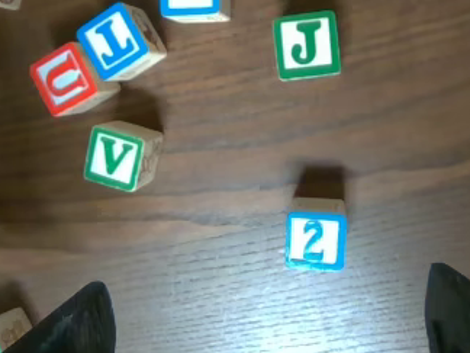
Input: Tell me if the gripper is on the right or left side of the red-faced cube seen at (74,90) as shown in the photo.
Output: right
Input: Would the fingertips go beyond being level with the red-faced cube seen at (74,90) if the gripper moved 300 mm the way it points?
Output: yes
